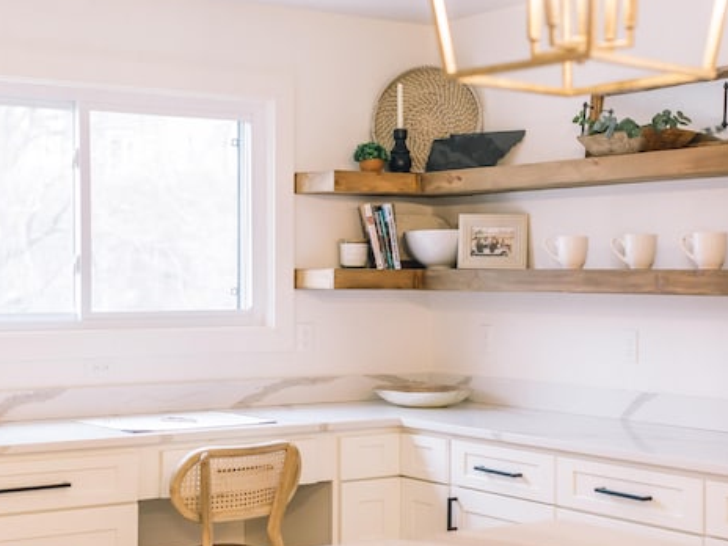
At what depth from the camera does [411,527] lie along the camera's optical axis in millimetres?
4384

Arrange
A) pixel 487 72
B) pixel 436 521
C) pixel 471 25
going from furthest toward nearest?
pixel 471 25 > pixel 436 521 > pixel 487 72

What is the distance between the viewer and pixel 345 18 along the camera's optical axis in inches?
196

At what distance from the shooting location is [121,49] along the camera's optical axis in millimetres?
4496

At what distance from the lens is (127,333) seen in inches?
178

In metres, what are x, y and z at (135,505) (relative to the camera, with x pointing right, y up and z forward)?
(-0.68, -0.69, 3.88)

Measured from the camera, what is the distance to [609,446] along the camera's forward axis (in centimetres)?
376

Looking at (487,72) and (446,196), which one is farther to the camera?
(446,196)

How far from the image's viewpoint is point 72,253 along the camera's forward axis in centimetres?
450

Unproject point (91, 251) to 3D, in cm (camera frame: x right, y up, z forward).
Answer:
(-94, 7, 453)

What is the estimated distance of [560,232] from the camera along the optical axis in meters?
4.67

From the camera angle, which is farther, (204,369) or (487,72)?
(204,369)

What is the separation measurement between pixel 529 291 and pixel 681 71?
2.85 metres

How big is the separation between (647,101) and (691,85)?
177 millimetres

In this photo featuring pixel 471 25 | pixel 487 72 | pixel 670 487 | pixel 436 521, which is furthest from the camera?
pixel 471 25

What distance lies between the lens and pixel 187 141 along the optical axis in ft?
15.6

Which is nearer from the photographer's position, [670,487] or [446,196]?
[670,487]

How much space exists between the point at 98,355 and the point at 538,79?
1838mm

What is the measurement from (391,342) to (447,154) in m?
0.78

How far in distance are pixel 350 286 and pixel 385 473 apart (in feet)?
2.39

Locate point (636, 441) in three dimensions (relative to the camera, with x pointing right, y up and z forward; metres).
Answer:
(0.80, -0.50, 3.86)

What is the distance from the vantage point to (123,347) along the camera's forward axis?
14.8 feet

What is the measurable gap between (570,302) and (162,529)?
1638 mm
